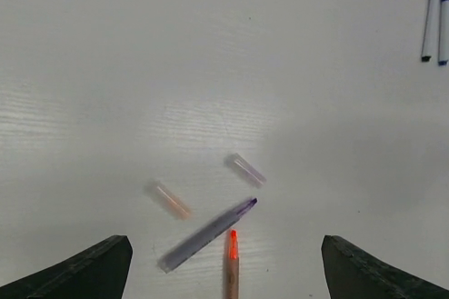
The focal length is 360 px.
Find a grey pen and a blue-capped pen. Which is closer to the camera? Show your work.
Grey pen: at (229, 218), depth ≈ 32.6 cm
Blue-capped pen: at (445, 61), depth ≈ 42.2 cm
Comparison: 32.6 < 42.2
Answer: grey pen
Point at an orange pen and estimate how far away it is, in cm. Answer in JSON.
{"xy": [233, 238], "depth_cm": 33.0}
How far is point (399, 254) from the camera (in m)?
0.437
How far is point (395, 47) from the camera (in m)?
0.393
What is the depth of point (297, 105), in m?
0.347
